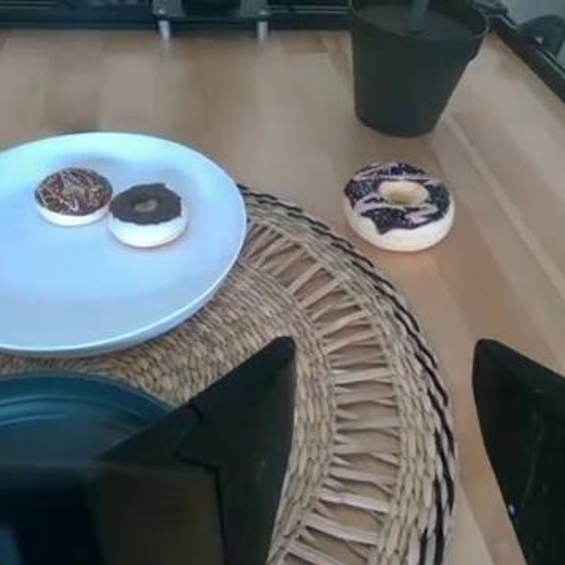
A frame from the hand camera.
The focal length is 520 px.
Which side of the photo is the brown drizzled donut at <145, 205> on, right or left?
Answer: left
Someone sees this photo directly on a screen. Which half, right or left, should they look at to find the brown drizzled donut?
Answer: left
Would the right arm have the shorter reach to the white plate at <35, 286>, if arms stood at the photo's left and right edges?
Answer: no
